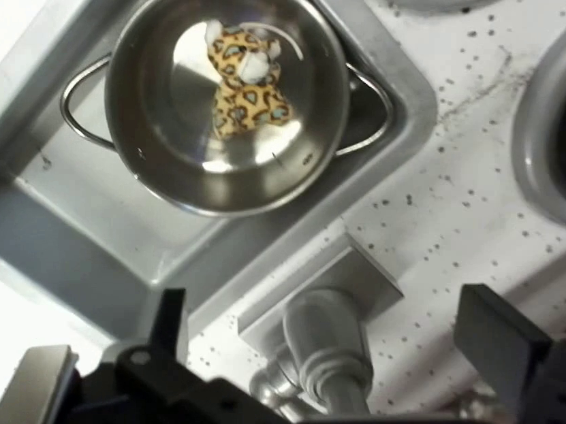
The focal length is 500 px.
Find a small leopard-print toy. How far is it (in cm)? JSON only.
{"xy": [251, 101], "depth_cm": 30.0}
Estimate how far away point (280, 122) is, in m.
0.307
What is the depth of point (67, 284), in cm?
32.8
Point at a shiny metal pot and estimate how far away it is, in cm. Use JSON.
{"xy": [227, 181], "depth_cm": 31.2}
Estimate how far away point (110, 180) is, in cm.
33.8
